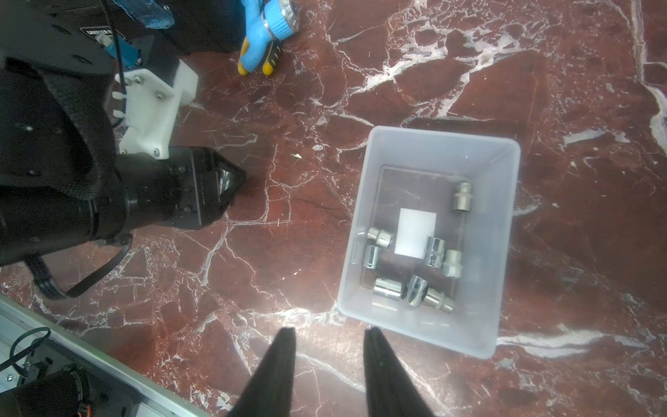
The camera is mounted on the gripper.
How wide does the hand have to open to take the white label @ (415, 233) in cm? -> Close to 3.4 cm.
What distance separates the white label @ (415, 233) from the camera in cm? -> The camera is 24.3 cm from the white label @ (415, 233).
